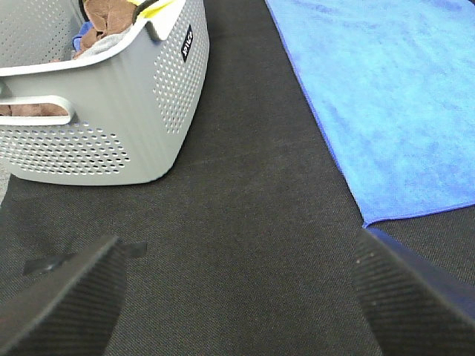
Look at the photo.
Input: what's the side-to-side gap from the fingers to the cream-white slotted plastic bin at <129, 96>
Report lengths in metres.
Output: Looks like 0.097 metres left.
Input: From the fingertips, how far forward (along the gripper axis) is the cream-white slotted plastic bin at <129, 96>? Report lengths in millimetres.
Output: Looks like 245 millimetres.
